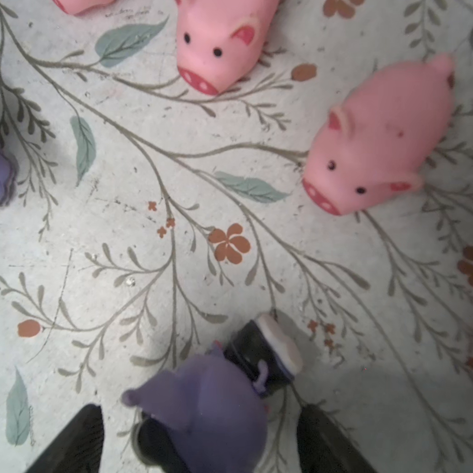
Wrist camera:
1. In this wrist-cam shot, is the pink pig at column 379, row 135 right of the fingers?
Yes
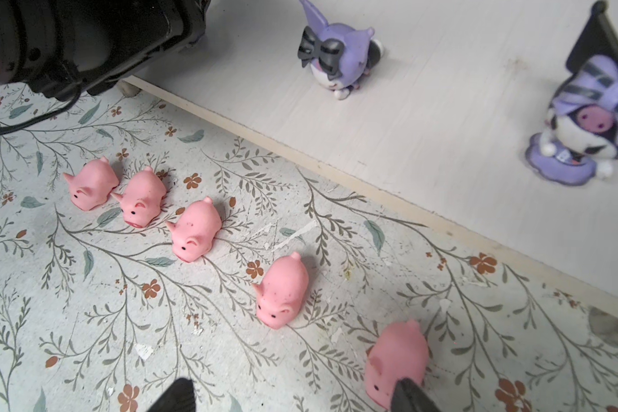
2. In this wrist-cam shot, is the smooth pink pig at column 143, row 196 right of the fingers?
No
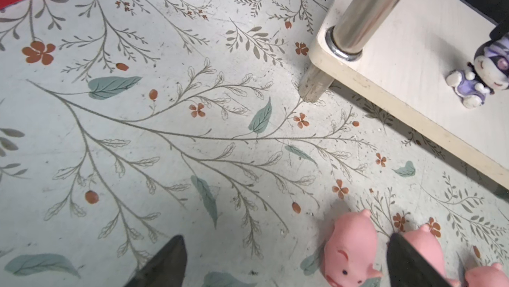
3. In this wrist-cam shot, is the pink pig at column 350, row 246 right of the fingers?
Yes
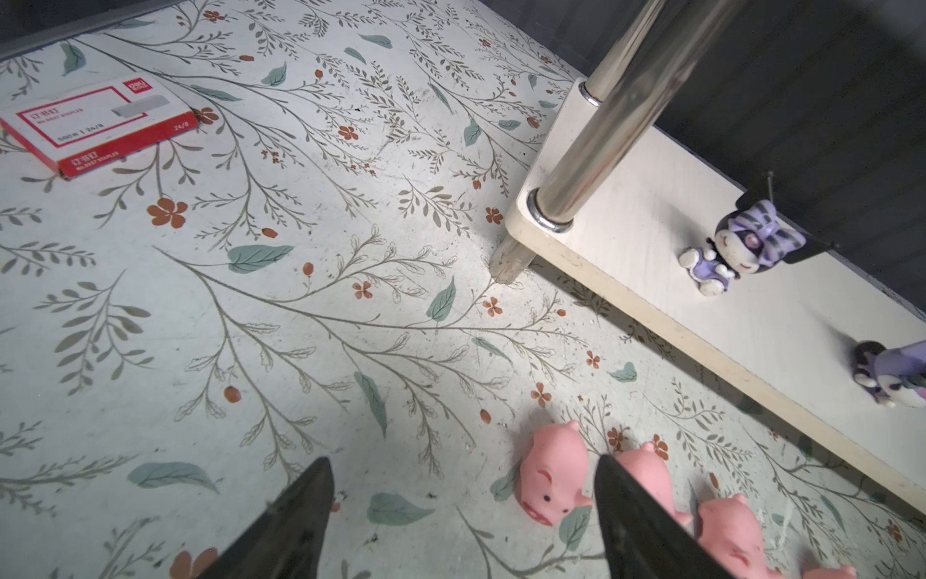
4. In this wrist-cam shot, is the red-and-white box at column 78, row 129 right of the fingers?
No
